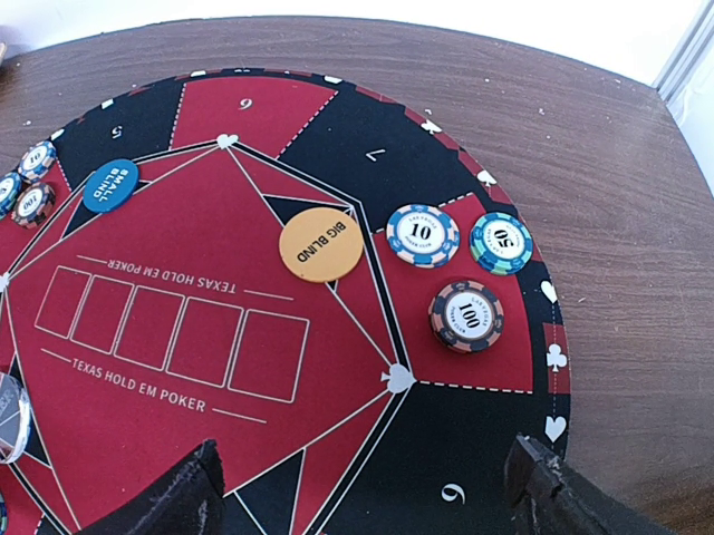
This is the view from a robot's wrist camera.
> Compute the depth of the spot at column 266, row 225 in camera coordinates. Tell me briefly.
The spot at column 266, row 225 appears at a camera distance of 22.5 centimeters.
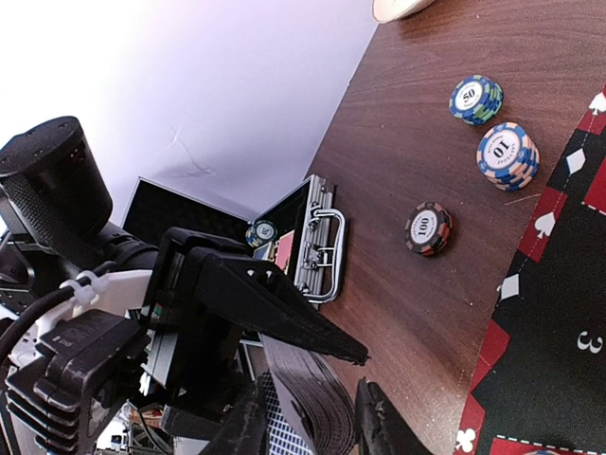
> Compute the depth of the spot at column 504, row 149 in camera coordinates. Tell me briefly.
The spot at column 504, row 149 appears at a camera distance of 17.3 centimeters.
